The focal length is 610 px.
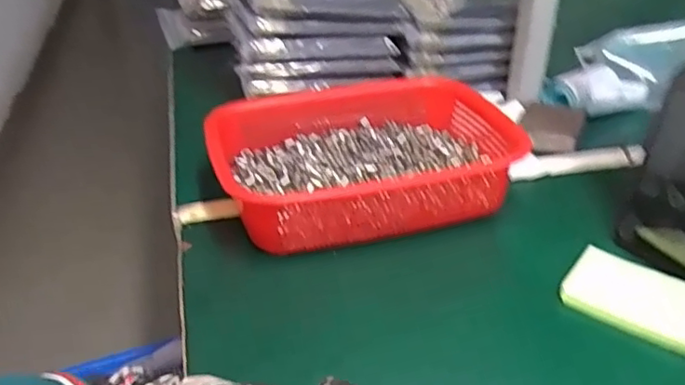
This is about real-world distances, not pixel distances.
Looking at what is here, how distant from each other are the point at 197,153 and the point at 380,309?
769 millimetres

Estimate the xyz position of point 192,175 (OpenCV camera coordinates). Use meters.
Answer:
(-0.297, -0.034, 1.214)

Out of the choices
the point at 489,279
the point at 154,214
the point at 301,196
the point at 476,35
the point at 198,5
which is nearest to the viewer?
the point at 301,196

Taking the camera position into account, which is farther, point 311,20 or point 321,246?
point 311,20

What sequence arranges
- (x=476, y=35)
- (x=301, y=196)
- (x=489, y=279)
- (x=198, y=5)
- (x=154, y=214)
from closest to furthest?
(x=301, y=196)
(x=489, y=279)
(x=476, y=35)
(x=198, y=5)
(x=154, y=214)

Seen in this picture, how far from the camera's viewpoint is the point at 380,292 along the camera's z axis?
55.1 centimetres

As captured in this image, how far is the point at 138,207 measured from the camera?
2.310 metres

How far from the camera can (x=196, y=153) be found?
1.223m

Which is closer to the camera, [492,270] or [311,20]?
[492,270]

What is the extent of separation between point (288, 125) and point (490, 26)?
0.295m

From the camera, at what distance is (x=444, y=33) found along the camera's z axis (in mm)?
743

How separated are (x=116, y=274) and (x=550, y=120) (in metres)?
2.097

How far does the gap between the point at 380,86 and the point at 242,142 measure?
0.564 feet

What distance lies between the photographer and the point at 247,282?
545 millimetres

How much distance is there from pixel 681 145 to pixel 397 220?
0.809ft

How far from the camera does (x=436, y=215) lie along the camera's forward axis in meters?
0.558

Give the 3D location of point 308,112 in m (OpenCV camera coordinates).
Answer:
(-0.037, -0.087, 0.664)

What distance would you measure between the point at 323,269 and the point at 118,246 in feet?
6.823

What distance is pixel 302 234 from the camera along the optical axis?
21.12 inches

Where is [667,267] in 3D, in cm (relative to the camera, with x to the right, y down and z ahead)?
(28.0, 6.5, 53.0)

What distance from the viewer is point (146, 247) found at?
240.2 centimetres

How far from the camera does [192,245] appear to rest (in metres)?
0.565

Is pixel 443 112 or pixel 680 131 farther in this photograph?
pixel 443 112
